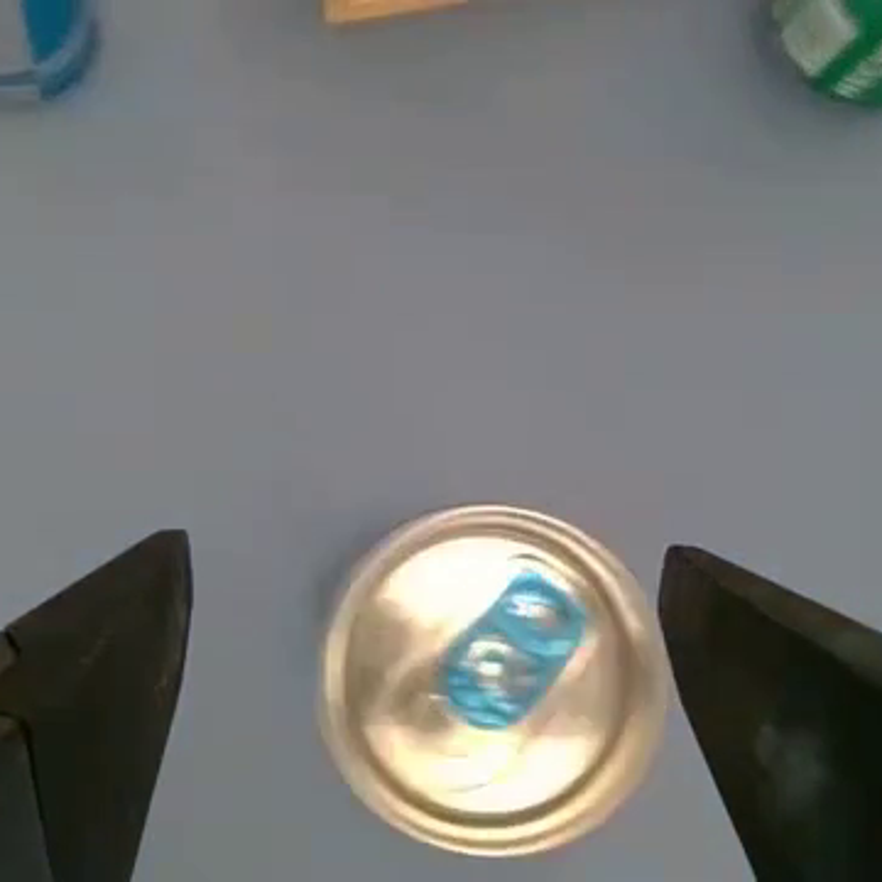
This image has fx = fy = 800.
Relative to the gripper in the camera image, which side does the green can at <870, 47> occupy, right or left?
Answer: right
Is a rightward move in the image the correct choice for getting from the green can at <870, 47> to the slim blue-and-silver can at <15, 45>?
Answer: no
